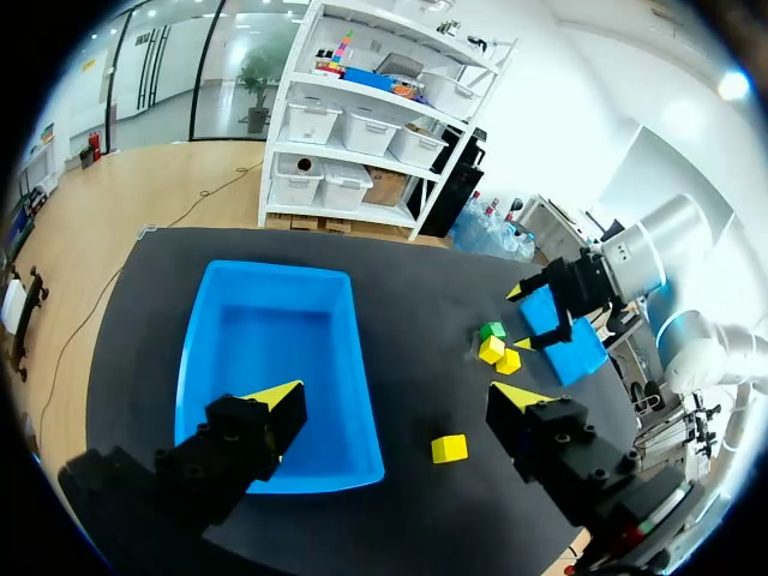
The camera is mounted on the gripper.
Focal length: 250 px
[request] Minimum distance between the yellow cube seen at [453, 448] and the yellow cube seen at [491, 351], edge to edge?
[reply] 153 mm
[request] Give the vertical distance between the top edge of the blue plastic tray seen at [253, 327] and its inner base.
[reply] 68 mm
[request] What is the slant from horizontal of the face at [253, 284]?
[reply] 89°
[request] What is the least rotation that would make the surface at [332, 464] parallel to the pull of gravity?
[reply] 88°
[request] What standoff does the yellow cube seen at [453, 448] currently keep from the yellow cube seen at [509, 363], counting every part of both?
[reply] 155 mm
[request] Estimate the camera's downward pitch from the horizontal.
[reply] 43°
